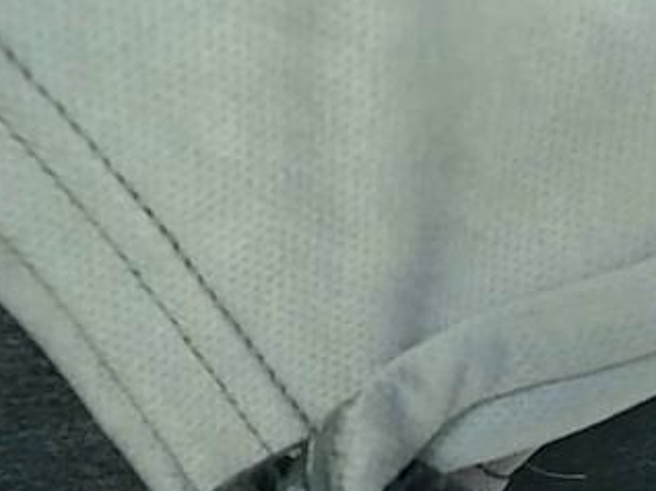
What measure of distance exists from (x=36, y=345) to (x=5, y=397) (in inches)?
0.40

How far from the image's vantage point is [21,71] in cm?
14.5

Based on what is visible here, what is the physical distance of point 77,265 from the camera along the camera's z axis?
14.6 cm

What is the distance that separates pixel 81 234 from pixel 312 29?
4.6cm

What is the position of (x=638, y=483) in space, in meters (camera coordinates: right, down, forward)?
(0.058, 0.045, 0.169)

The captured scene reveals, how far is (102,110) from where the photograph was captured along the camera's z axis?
0.145m

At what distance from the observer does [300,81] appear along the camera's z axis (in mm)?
141

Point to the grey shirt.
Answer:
(405, 137)

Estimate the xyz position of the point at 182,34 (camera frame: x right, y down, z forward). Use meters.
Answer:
(-0.021, -0.030, 0.141)

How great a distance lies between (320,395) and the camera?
0.146 metres

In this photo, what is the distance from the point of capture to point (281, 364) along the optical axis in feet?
0.477

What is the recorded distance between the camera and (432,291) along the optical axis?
0.148 metres

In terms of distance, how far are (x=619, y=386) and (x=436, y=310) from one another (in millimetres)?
35

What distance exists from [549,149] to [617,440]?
2.20 inches

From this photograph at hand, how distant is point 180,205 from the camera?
14.5cm
